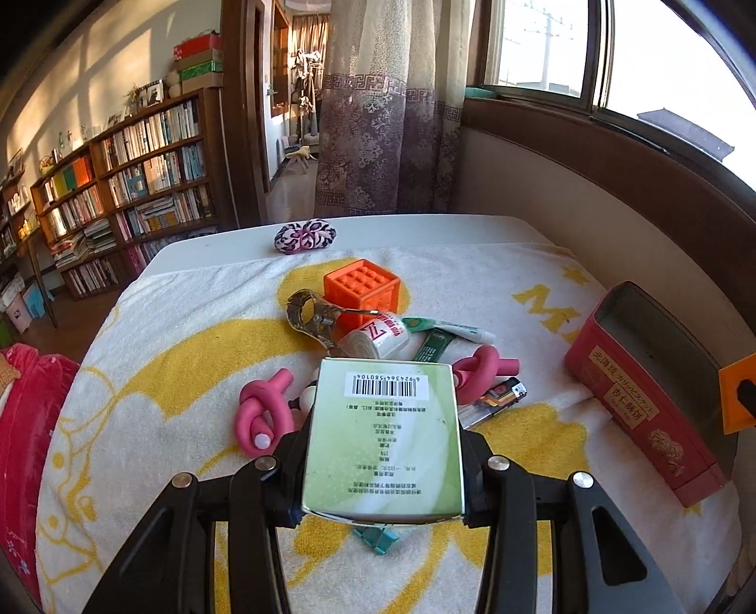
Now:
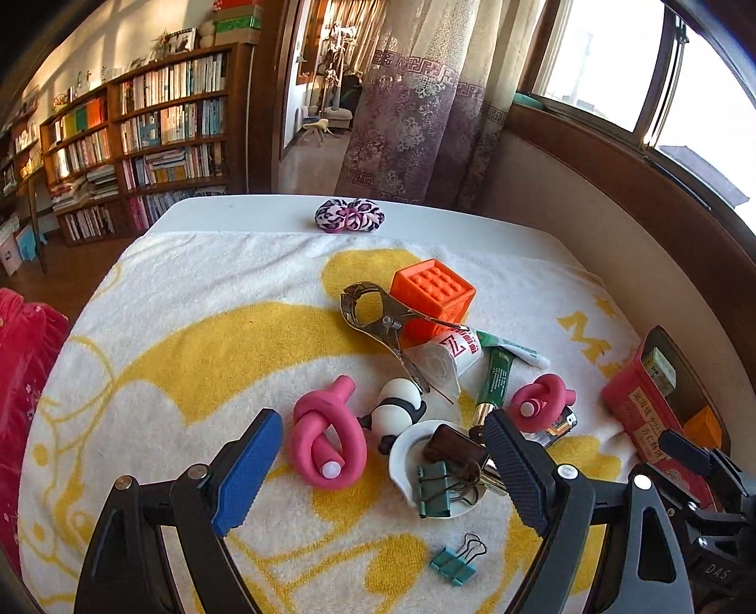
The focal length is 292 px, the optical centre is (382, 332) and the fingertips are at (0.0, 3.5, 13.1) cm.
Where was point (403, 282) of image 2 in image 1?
[330, 283]
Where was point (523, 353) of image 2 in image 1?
[462, 330]
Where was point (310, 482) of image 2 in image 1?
[248, 453]
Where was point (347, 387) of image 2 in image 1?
[285, 377]
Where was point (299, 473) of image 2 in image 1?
[241, 447]
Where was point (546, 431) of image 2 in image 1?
[485, 402]
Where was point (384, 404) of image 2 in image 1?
[309, 386]
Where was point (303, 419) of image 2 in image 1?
[244, 403]
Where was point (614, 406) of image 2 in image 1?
[578, 370]
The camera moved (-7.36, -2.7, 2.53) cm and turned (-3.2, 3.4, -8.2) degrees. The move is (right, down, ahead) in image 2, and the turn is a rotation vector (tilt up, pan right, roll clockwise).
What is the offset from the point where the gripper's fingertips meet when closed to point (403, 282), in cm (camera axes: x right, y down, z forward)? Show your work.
Same point in image 1: (330, 283)
Lens distortion: small
Without the rotation = (330, 283) rotated by (3.2, -3.4, 8.2) degrees = (320, 257)
Shift in x = 320 − 403 = -83 px
Pixels from centre = 320 − 382 = -62 px
Depth = (focal length × move right − pixels from centre × move ahead) ÷ shift = (292 × (-7.36) − (-62) × 2.53) ÷ (-83) = (-2149.12 − (-156.86)) ÷ (-83) = -1992.26 ÷ (-83) = 24.0 cm
Right of the camera = (x − centre x) × depth ÷ focal length = (403 − 382) × 24.0 ÷ 292 = 1.7 cm
Down from the camera = (y − centre y) × depth ÷ focal length = (282 − 332) × 24.0 ÷ 292 = -4.1 cm
From the fingertips = (right, down, depth) − fingertips = (1.7, -4.1, 24.0) − (0.0, 3.5, 13.1) = (1.7, -7.6, 10.9) cm
If I closed now, would that point be between the fingertips? no
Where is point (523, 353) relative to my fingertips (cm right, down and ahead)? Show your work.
Same point in image 1: (462, 330)
Lens distortion: too large to triangulate
Estimated depth ≈ 25.8 cm
Right of the camera ≈ 13.5 cm
Down from the camera ≈ 2.0 cm
From the fingertips = (right, down, depth) − fingertips = (13.5, 2.0, 25.8) − (0.0, 3.5, 13.1) = (13.5, -1.5, 12.7) cm
If I closed now, would that point be between the fingertips? no
